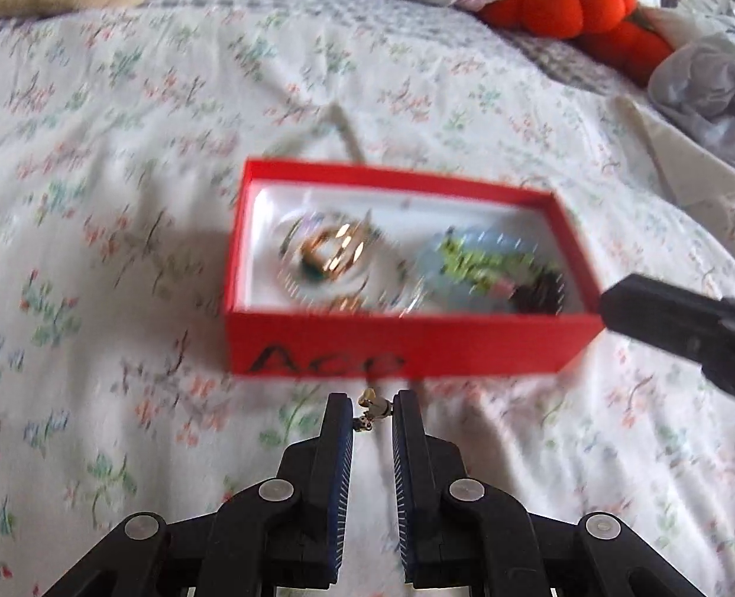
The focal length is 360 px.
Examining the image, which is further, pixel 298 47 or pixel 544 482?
pixel 298 47

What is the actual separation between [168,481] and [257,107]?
0.320m

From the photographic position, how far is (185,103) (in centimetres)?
34.1

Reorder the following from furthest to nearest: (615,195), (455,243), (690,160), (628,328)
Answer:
1. (690,160)
2. (615,195)
3. (455,243)
4. (628,328)

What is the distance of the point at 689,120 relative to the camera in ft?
1.755

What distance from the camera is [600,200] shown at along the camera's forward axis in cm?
36.7

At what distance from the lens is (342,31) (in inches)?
15.55

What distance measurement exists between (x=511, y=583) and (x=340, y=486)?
0.043 meters

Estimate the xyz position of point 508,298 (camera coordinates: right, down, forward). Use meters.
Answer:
(0.067, 0.000, 0.201)

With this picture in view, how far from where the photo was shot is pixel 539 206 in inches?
9.68

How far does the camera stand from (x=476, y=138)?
419 mm

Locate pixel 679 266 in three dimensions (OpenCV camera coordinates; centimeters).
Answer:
(30.2, -2.9, 34.3)

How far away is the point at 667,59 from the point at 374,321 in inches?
31.15

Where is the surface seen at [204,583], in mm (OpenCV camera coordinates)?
(-26, 45, 54)

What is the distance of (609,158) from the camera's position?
47.5 cm

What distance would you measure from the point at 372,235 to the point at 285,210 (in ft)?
0.153

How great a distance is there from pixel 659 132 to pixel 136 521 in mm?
648

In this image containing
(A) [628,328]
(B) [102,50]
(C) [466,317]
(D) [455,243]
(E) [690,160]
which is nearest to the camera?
(A) [628,328]

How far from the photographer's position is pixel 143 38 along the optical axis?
0.327m

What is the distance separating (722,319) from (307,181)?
0.197m

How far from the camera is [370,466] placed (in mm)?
187

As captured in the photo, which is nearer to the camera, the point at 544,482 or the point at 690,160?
the point at 544,482
